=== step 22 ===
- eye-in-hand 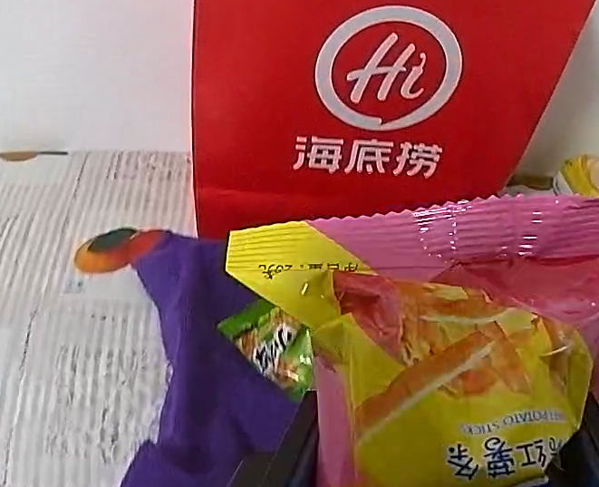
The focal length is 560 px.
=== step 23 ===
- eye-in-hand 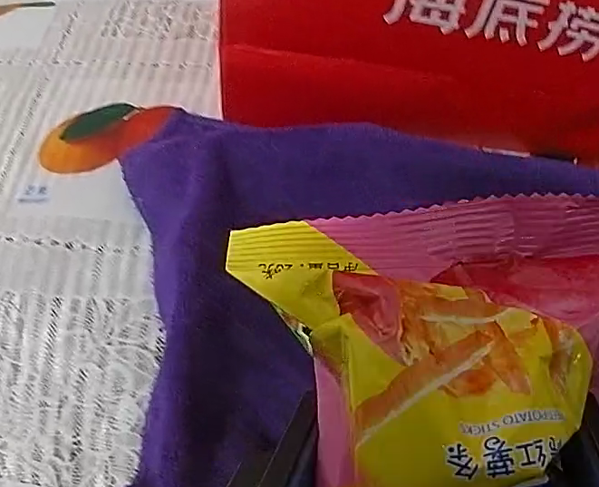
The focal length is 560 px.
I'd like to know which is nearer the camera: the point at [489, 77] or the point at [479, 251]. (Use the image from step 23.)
the point at [479, 251]
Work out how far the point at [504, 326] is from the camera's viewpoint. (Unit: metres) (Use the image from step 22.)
0.09 m
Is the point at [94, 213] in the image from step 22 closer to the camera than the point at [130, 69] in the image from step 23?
no
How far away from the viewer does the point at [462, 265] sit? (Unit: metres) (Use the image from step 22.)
0.12 m
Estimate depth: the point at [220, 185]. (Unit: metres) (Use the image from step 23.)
0.21 m
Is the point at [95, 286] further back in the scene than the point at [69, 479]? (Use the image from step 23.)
yes
